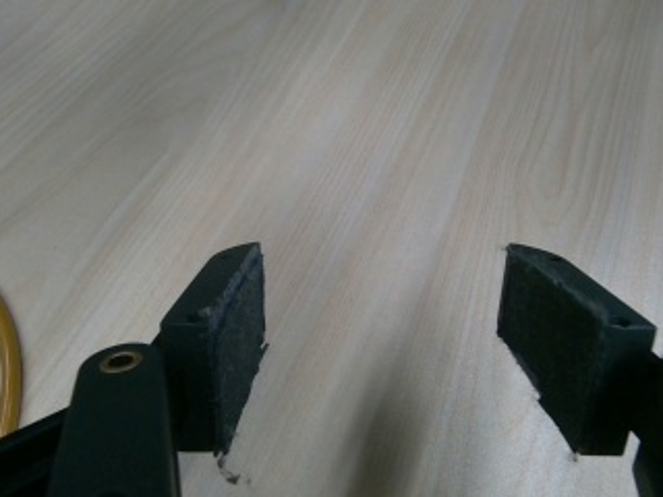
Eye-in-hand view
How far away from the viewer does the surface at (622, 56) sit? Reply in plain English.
The surface at (622, 56) sits about 8.8 in away.

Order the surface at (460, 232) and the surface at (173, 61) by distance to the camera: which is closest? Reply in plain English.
Pretty sure it's the surface at (460, 232).

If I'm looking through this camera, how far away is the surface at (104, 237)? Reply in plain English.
It's about 6.9 in away.

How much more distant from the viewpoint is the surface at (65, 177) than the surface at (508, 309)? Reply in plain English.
It's 3.5 in farther away.

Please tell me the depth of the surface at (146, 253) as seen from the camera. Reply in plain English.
Looks like 6.7 in.

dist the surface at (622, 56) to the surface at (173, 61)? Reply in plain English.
Best guess: 9.0 in.

